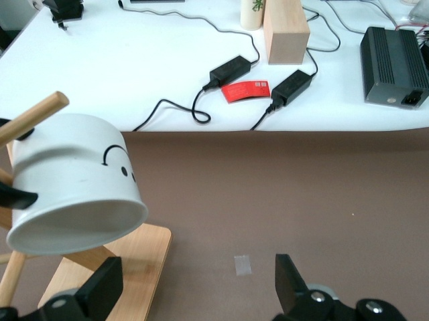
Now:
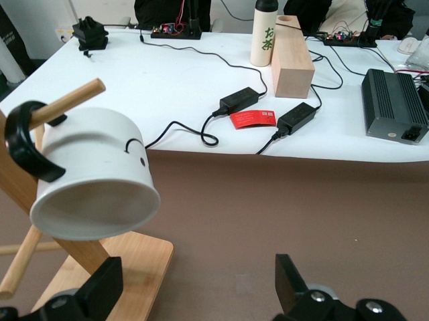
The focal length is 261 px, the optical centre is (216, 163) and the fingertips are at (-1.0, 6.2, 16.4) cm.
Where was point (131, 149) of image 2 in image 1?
[110, 159]
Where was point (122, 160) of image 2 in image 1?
[100, 175]
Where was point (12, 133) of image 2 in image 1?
out of view
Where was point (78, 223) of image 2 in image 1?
[65, 237]
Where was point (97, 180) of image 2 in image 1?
[73, 204]
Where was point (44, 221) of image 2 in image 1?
[26, 243]
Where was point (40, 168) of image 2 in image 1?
[7, 199]
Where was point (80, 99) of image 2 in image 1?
[42, 116]
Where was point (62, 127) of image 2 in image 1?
[31, 141]
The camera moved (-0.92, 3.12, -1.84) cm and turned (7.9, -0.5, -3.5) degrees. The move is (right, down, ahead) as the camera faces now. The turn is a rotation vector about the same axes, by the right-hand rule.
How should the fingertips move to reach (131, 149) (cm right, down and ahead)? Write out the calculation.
In image 1: (110, 159)
Lens distortion: small
With the camera's turn undone = (110, 159) rotated by (-7.9, 0.5, 3.5) degrees = (111, 189)
Disparity in y = 189 - 149 = 40 px
Pixels from centre = 189 - 163 = 26 px
Depth = (focal length · move down - pixels from centre · move ahead) / disparity = (261 · 3.12 - 26 · (-1.84)) / 40 = (814.32 - (-47.84)) / 40 = 862.16 / 40 = 21.6 cm
Right of the camera = (x - centre x) · depth / focal length = (131 - 216) · 21.6 / 261 = -7.0 cm
Down from the camera = (y - centre y) · depth / focal length = (149 - 163) · 21.6 / 261 = -1.2 cm
From the fingertips = (right, down, depth) - fingertips = (-7.0, -1.2, 21.6) - (-1.0, 6.2, 16.4) = (-6.0, -7.4, 5.2) cm
If I closed now, would that point be between the fingertips? no
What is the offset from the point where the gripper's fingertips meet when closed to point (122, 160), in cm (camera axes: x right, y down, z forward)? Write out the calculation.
In image 1: (100, 175)
Lens distortion: small
With the camera's turn undone = (100, 175) rotated by (-7.9, 0.5, 3.5) degrees = (99, 204)
Disparity in y = 204 - 160 = 44 px
Pixels from centre = 204 - 163 = 41 px
Depth = (focal length · move down - pixels from centre · move ahead) / disparity = (261 · 3.12 - 41 · (-1.84)) / 44 = (814.32 - (-75.44)) / 44 = 889.76 / 44 = 20.2 cm
Right of the camera = (x - centre x) · depth / focal length = (122 - 216) · 20.2 / 261 = -7.3 cm
Down from the camera = (y - centre y) · depth / focal length = (160 - 163) · 20.2 / 261 = -0.2 cm
From the fingertips = (right, down, depth) - fingertips = (-7.3, -0.2, 20.2) - (-1.0, 6.2, 16.4) = (-6.3, -6.4, 3.8) cm
If I closed now, would that point be between the fingertips? no
